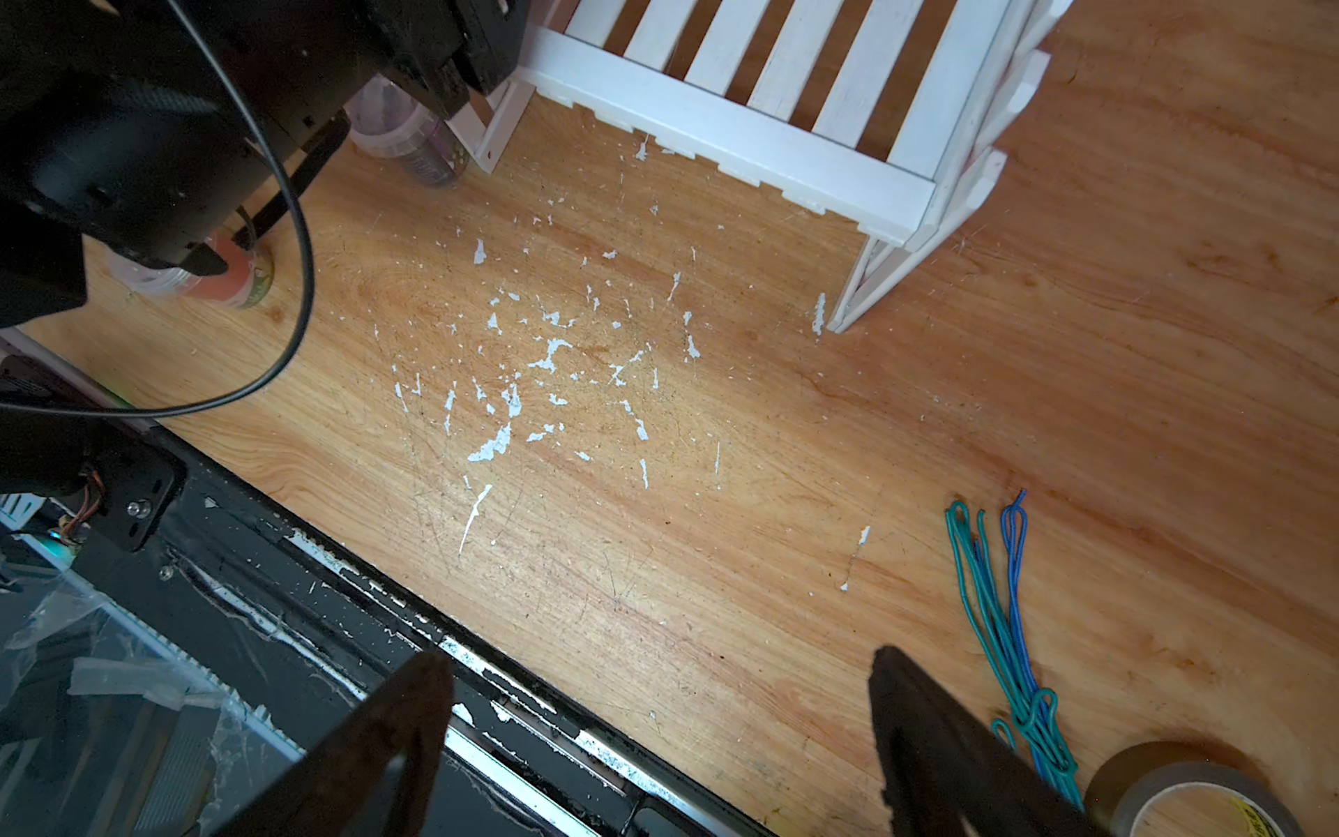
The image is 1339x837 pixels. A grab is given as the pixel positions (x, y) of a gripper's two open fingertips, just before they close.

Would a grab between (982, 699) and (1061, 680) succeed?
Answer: Yes

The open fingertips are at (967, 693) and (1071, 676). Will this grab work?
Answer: Yes

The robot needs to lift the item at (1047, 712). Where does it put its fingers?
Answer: [[962, 686], [1071, 670]]

